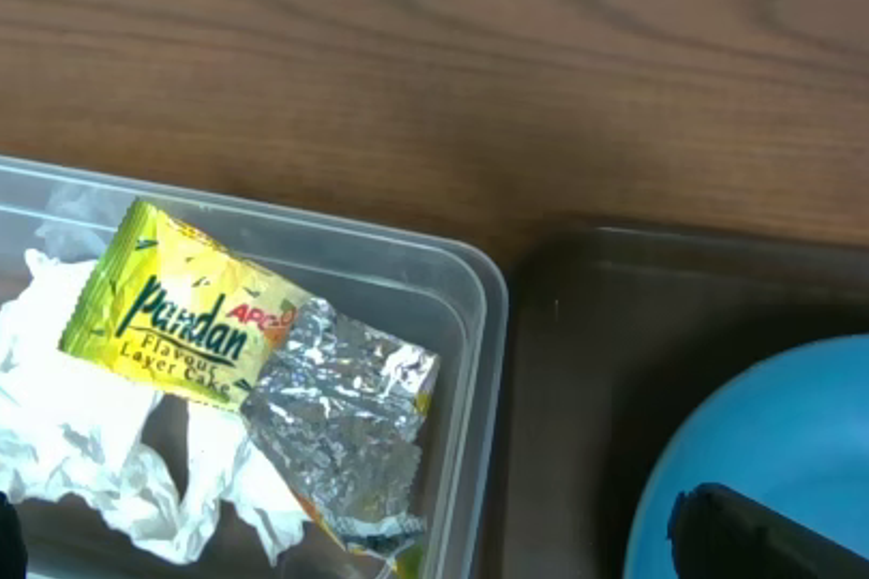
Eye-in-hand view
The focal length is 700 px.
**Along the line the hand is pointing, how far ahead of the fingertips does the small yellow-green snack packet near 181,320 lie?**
13.9 cm more.

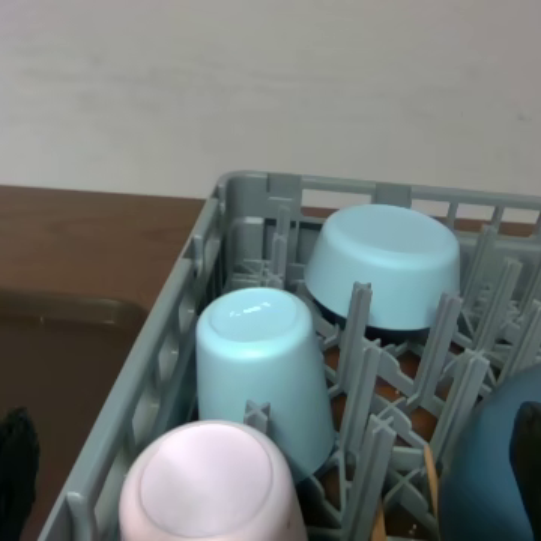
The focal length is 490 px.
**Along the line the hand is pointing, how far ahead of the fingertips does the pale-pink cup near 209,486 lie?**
4.3 cm more.

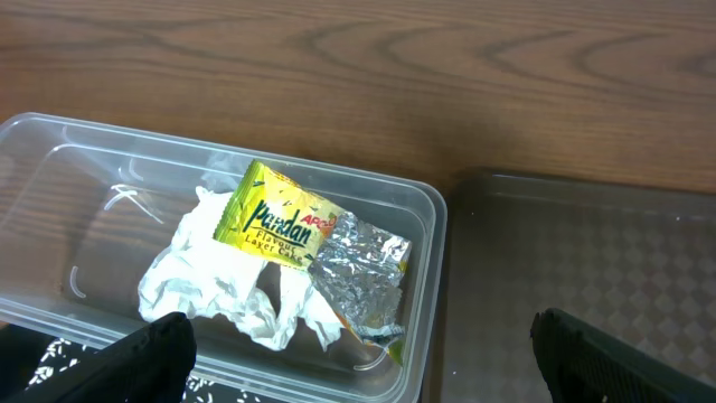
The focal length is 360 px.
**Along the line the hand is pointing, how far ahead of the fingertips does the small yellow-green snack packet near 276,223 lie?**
14.0 cm more.

